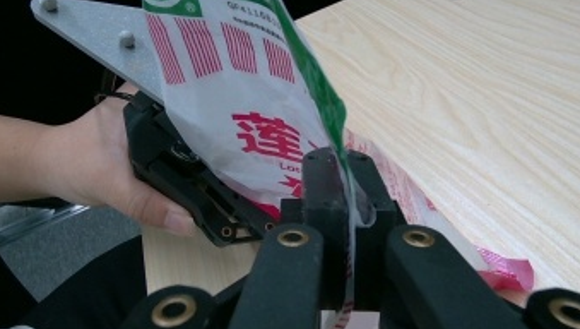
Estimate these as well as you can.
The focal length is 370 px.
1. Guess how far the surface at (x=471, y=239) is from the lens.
about 20.7 centimeters
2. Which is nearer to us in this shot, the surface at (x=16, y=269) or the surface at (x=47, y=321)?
the surface at (x=47, y=321)
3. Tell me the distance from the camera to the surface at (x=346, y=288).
about 8.1 centimeters
